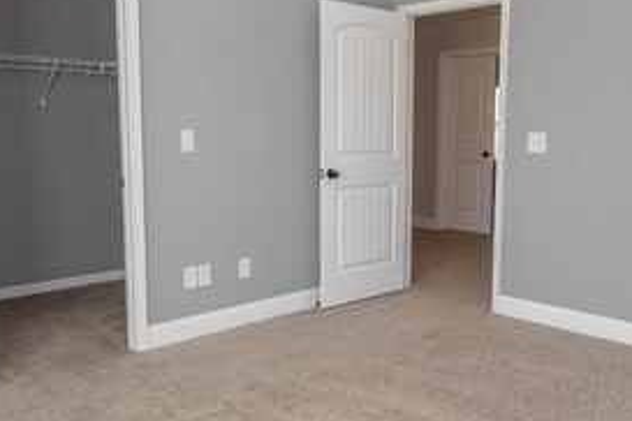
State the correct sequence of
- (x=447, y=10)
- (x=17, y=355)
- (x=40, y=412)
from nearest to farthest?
(x=40, y=412)
(x=17, y=355)
(x=447, y=10)

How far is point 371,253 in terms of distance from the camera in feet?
14.2

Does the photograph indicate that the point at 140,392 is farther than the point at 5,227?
No

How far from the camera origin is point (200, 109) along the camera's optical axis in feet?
11.5

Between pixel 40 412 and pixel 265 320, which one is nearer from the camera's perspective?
pixel 40 412

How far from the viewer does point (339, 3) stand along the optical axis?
3.89 metres

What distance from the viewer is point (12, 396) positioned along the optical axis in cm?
290

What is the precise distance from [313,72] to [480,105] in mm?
3633

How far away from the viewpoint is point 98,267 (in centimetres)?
500

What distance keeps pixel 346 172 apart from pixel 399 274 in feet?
3.18

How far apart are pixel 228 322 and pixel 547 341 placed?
193cm

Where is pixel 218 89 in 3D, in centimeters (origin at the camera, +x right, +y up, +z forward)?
(-57, 74, 355)

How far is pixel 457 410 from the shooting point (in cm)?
266

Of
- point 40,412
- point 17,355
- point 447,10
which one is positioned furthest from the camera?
point 447,10

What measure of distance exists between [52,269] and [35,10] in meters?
1.96

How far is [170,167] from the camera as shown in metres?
3.42

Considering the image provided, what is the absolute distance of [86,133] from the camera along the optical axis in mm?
4796

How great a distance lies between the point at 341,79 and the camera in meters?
3.96

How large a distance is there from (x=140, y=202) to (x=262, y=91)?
41.0 inches

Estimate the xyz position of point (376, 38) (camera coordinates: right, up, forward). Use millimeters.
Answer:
(437, 1227, 4127)

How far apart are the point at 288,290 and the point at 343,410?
1.45 meters

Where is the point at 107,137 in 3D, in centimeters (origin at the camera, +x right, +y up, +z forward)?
(-167, 61, 490)
